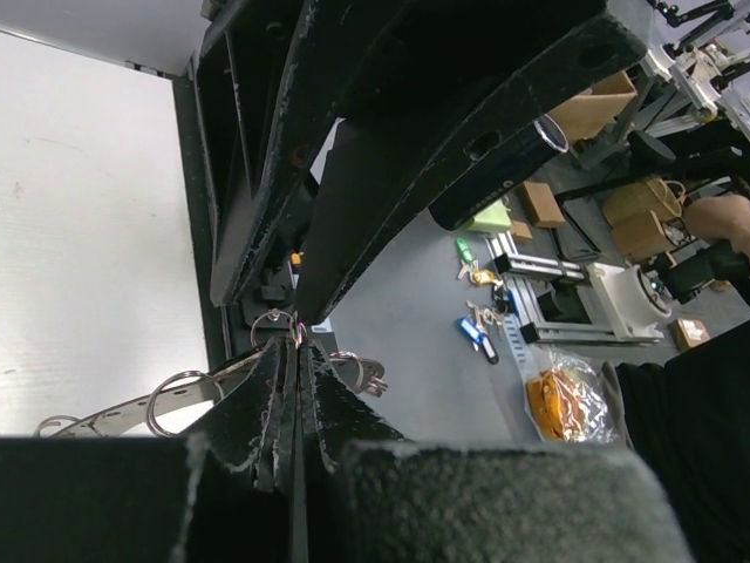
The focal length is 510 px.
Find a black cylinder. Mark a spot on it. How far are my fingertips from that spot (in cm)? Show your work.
Where the fingertips would meet: at (299, 349), depth: about 14.9 cm
Black cylinder: at (537, 143), depth: about 68.3 cm
Forward = object depth - fingertip depth = 68.3 - 14.9 = 53.4 cm
Right of the fingertips: about 31.6 cm
Down from the fingertips: about -21.1 cm
Distance = sqrt(forward^2 + right^2 + down^2) = sqrt(53.4^2 + 31.6^2 + (-21.1)^2) = 65.5 cm
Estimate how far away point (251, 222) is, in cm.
14.6
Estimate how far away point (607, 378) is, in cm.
81.4
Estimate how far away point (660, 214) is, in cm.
338.8
